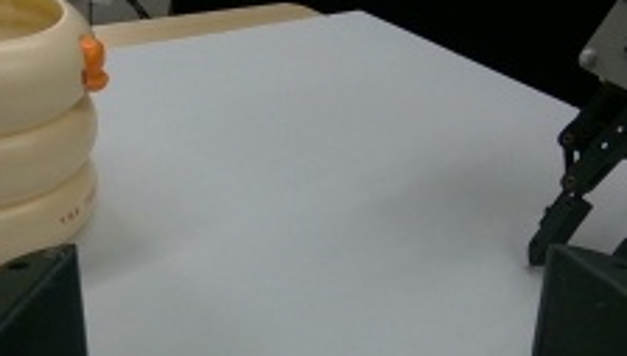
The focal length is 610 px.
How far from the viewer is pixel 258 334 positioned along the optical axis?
251 mm

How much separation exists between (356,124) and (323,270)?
175mm

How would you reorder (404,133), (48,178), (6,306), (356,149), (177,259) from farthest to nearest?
(404,133) > (356,149) > (177,259) > (48,178) > (6,306)

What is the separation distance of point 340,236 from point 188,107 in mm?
156

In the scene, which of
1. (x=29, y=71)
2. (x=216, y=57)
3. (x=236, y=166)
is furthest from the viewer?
(x=216, y=57)

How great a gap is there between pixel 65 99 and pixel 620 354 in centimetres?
20.8

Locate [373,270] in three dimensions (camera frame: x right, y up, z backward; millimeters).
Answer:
(30, -47, -307)

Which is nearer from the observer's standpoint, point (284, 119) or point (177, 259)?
point (177, 259)

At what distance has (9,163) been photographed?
0.223 metres

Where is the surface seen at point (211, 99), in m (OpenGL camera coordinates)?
(-0.073, 0.055, -0.434)

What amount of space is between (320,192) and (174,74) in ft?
0.557

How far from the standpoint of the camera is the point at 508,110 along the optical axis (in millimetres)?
527

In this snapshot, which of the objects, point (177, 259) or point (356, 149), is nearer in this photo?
point (177, 259)

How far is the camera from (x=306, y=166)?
1.256 ft

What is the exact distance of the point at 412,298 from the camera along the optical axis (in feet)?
0.969

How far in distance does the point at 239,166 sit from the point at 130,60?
161mm

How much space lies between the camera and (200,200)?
0.326 metres

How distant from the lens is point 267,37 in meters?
0.565

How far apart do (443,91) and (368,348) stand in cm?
32.7

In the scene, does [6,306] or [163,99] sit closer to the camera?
[6,306]

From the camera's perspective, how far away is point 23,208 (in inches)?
9.37

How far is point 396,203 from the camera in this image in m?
0.368

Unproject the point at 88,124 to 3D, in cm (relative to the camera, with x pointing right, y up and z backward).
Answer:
(-9.6, 2.3, -25.5)
